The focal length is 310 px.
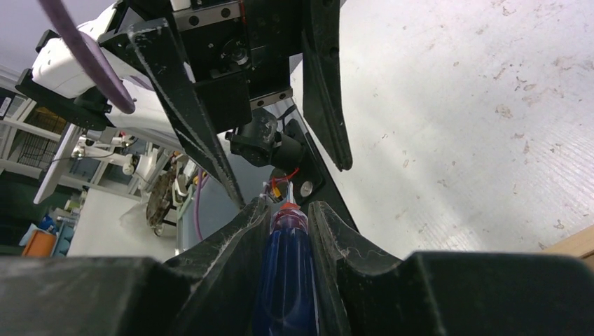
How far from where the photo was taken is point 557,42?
0.31m

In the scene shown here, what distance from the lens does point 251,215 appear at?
4.65 inches

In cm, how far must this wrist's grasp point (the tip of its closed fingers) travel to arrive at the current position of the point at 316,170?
38.6

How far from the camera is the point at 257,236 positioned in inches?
4.16

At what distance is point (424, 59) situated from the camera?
43.8cm

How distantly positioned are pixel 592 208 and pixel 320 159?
360 mm

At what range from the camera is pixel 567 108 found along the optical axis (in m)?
0.28

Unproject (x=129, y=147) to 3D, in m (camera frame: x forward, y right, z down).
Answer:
(1.473, -0.807, -0.099)

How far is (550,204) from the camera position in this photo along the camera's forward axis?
26.8 centimetres

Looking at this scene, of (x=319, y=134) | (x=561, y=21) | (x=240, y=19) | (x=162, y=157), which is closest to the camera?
(x=240, y=19)

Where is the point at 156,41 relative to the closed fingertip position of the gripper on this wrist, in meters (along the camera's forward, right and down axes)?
(0.014, -0.072, -0.086)

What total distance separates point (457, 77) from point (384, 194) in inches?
6.94

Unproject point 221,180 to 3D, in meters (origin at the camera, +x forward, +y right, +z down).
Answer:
(0.193, -0.046, 0.008)

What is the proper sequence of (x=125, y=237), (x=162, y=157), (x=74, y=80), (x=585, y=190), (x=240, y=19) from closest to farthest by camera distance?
1. (x=240, y=19)
2. (x=585, y=190)
3. (x=74, y=80)
4. (x=162, y=157)
5. (x=125, y=237)

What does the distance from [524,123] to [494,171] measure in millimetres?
56

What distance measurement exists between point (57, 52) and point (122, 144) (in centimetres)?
108.8

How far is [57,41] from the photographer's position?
1.258 feet

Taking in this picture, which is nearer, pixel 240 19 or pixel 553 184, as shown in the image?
pixel 240 19

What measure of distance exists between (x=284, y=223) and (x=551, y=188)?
277 mm

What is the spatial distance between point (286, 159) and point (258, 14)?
1.221 feet

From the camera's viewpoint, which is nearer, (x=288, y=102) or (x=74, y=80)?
(x=74, y=80)

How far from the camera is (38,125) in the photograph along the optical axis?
259.2cm

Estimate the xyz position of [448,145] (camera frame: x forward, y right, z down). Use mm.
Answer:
(365, 185, -26)

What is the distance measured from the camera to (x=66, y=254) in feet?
7.43

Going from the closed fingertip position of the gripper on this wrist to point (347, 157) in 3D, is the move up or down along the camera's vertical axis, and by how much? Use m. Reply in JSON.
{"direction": "up", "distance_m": 0.026}

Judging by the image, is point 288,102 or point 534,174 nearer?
point 534,174

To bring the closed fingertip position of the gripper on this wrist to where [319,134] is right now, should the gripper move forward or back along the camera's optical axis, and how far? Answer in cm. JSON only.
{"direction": "forward", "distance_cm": 8.2}
